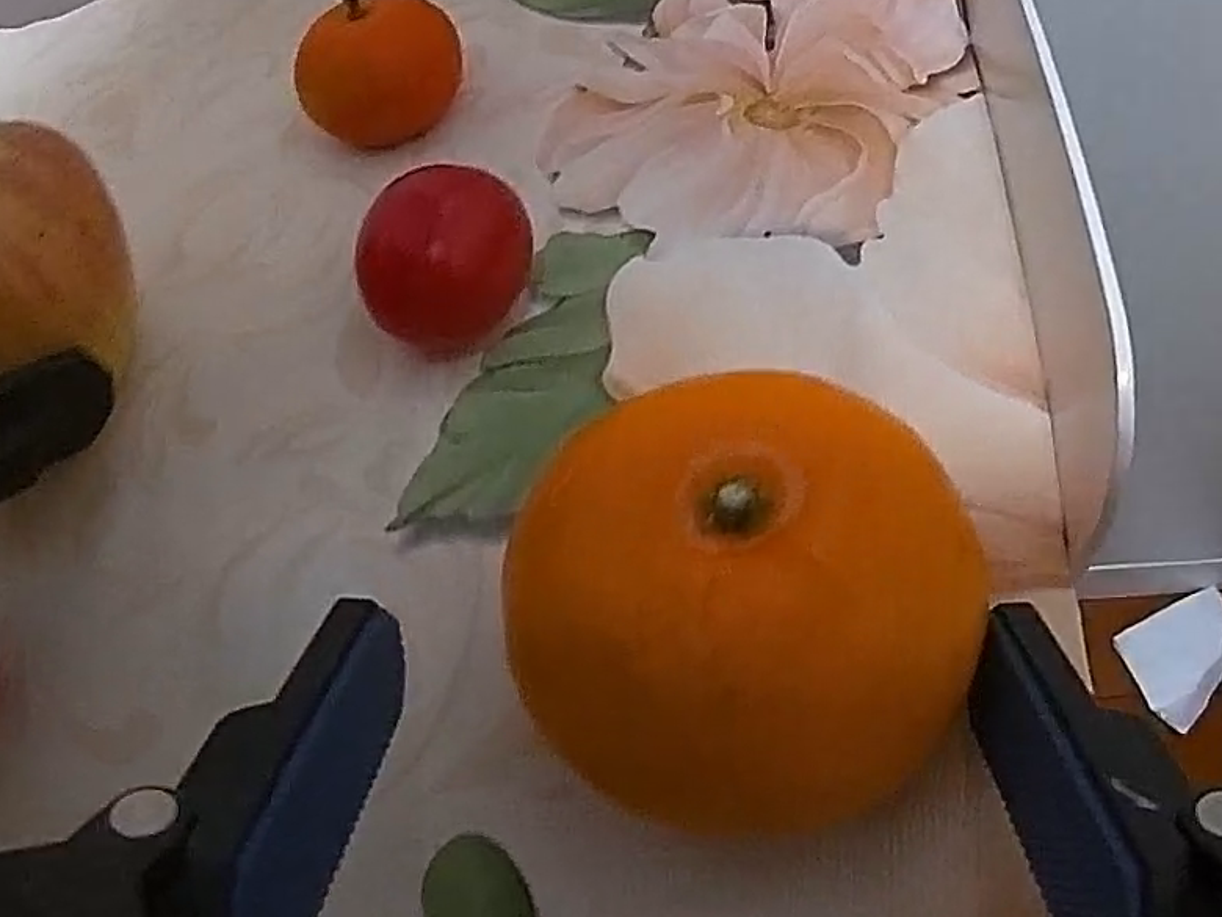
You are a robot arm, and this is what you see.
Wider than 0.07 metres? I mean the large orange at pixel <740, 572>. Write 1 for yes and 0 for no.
0
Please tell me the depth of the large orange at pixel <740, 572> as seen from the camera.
Approximately 9.2 centimetres
